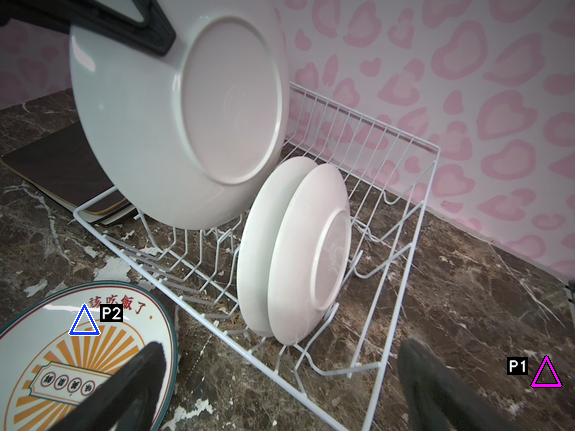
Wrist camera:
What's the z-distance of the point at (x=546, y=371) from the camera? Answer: Roughly 35.1 cm from the viewpoint.
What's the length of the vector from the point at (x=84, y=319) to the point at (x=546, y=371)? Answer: Approximately 62.0 cm.
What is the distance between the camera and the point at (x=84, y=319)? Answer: It's 27.8 cm away.
